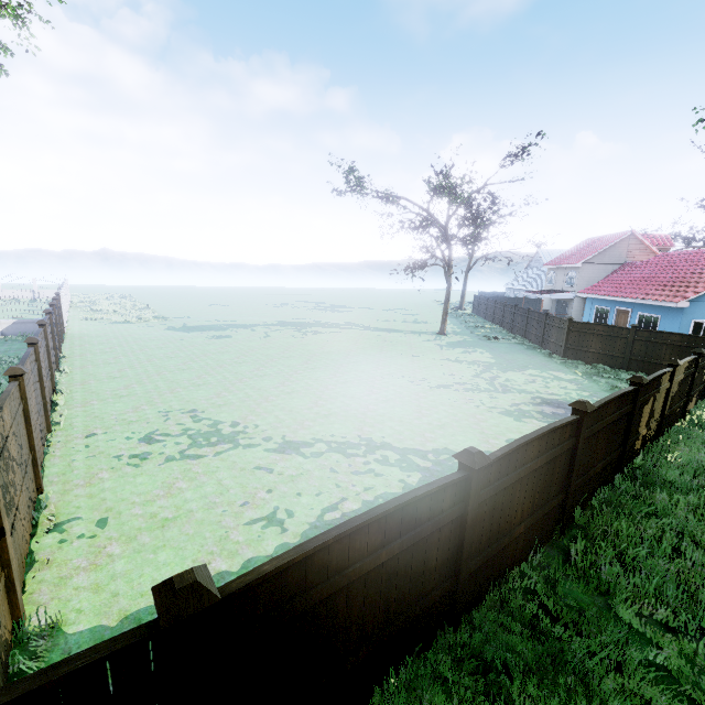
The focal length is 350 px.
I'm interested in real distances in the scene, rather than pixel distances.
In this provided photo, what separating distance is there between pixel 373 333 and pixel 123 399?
61.4 feet

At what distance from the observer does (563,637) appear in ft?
14.8

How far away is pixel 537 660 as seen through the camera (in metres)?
4.21

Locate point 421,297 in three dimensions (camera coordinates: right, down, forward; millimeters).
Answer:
(15308, -12124, 78375)

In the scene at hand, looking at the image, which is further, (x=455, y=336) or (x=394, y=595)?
(x=455, y=336)

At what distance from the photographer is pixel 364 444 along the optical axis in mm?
9516

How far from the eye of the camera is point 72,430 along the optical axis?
9.60 m

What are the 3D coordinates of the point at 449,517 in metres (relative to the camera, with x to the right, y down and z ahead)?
(1.08, 1.83, 3.92)

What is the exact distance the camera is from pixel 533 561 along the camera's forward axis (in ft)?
18.7

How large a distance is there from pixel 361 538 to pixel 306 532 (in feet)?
11.6

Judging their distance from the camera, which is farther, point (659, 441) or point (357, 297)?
point (357, 297)

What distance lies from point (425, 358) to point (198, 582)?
18.3 meters

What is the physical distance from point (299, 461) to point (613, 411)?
681 centimetres

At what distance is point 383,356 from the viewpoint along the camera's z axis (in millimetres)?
19844

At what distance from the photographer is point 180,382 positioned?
13867 mm

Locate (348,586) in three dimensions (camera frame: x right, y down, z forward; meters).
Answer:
(-0.03, 2.10, 3.16)

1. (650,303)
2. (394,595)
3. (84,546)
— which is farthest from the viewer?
(650,303)

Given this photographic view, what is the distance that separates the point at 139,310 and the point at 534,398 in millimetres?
37081

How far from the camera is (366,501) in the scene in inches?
280

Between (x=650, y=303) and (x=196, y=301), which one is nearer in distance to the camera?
(x=650, y=303)

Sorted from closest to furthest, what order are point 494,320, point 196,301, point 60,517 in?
1. point 60,517
2. point 494,320
3. point 196,301

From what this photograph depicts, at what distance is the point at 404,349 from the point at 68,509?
17.8 m

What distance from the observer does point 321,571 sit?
290cm
